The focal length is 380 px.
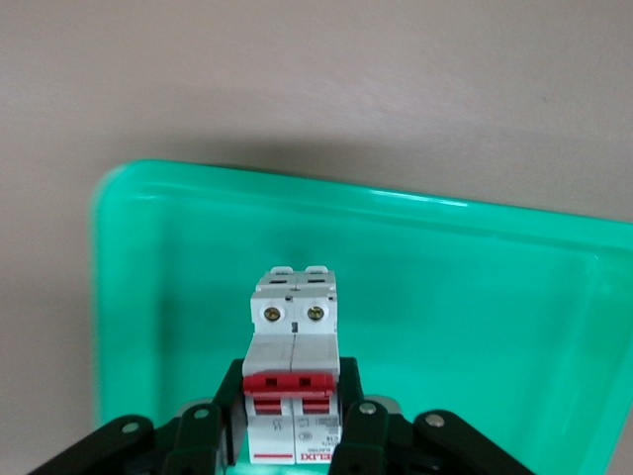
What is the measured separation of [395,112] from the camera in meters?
0.223

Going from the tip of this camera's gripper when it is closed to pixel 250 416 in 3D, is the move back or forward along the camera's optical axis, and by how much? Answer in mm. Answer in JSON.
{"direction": "back", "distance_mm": 24}

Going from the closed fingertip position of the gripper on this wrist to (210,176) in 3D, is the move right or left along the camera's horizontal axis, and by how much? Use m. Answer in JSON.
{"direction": "left", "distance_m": 0.048}

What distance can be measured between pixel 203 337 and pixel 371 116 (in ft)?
0.603

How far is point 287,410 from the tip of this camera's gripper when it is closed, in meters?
0.025

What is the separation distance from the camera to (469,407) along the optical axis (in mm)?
269

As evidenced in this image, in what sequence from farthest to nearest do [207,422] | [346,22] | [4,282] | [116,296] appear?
[4,282] → [116,296] → [346,22] → [207,422]

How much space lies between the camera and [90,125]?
0.231 meters

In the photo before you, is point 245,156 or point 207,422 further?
point 245,156

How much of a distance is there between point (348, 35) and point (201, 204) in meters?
0.132

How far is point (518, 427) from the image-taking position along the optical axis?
271mm

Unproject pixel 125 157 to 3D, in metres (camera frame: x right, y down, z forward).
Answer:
(-0.120, -0.050, 0.236)

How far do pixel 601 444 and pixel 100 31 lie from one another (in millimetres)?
392

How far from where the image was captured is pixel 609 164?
0.224 meters

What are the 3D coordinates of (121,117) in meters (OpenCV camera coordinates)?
(-0.120, -0.074, 0.230)

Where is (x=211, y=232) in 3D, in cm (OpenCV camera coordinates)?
(-6.9, -0.4, 24.5)

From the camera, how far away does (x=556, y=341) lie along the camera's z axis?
0.252m

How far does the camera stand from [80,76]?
22.5 cm

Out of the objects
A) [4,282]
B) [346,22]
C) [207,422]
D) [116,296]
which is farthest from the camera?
[4,282]

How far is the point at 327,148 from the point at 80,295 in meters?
0.195

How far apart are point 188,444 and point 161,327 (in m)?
0.182

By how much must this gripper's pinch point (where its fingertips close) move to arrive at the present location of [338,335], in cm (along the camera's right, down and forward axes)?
(2.4, 0.6, 9.5)

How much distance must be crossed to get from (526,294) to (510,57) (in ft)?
0.470

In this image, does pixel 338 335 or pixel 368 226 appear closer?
pixel 368 226

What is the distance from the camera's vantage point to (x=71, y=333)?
26.9 cm

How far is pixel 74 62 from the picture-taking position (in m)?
0.223
